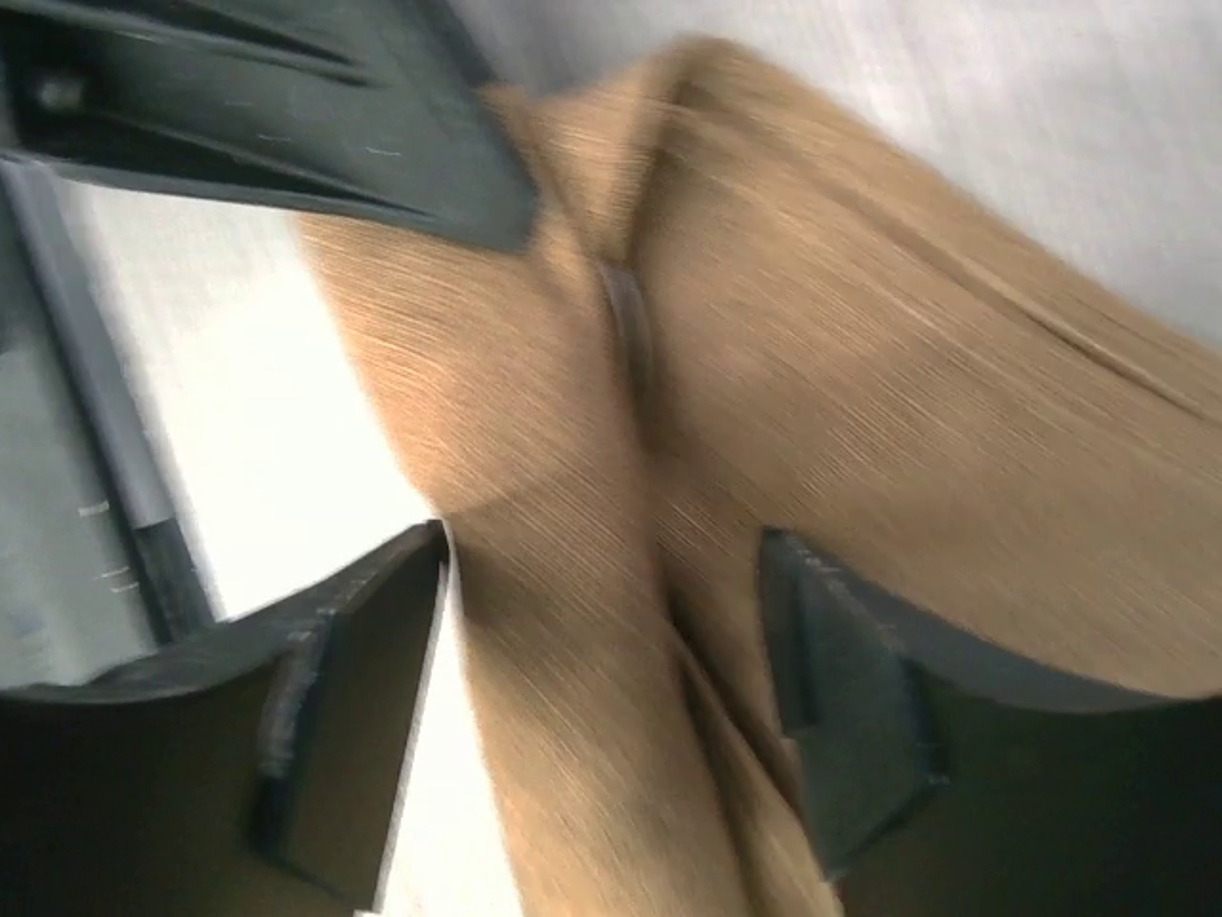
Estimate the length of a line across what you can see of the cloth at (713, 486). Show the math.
True size: about 13.2 cm
Endpoints: (462, 570), (1176, 334)
Size in pixels = sqrt((1176 - 462)^2 + (570 - 334)^2) = 752 px
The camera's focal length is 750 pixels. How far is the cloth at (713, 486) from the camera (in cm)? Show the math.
Depth = focal length * true size / size in pixels = 750 * 13.2 / 752 = 13.2 cm
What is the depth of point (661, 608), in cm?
14.8
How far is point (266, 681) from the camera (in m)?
0.073
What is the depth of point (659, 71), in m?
0.148
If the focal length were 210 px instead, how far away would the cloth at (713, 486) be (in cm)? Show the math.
Depth = focal length * true size / size in pixels = 210 * 13.2 / 752 = 3.7 cm
